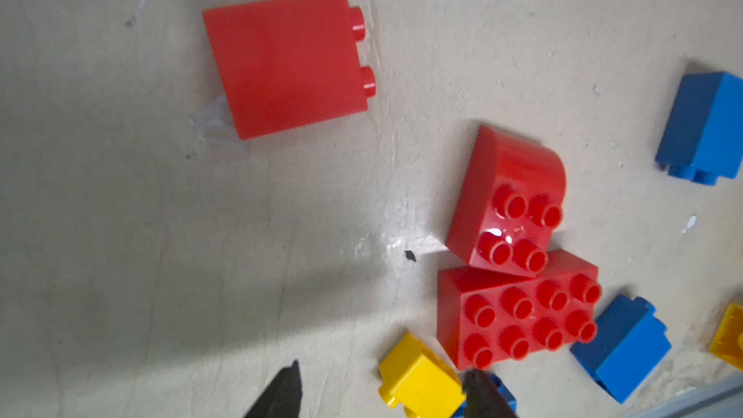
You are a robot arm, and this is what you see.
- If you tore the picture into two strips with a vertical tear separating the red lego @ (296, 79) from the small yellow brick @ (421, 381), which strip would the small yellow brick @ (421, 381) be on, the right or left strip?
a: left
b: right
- b: right
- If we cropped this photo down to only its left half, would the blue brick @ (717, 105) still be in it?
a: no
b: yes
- a: no
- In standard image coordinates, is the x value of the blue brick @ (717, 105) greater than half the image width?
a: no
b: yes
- b: yes
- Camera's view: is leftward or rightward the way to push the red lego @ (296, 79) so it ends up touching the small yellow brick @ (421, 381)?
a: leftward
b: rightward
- b: rightward
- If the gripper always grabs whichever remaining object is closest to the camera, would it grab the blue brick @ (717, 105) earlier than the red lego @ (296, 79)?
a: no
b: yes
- a: no
